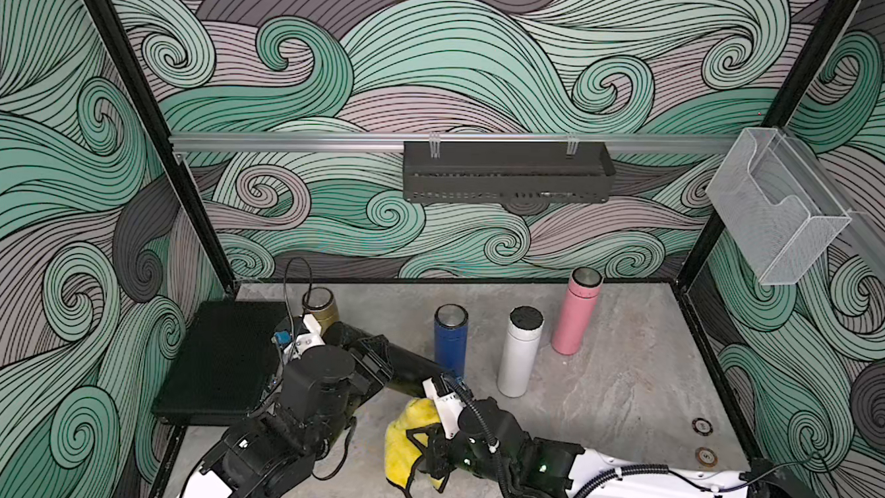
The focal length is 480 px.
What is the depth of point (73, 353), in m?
0.753
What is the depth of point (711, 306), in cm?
116.8
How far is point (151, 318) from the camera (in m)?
0.955
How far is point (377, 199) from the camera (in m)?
1.101
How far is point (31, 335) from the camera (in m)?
0.673
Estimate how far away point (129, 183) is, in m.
0.887
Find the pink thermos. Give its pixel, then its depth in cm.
(576, 313), 99.7 cm
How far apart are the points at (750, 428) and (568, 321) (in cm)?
45.9
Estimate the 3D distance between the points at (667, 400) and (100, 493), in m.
1.081
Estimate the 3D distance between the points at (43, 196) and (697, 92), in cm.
112.0
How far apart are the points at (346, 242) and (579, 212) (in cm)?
57.3
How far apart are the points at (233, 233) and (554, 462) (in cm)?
94.2
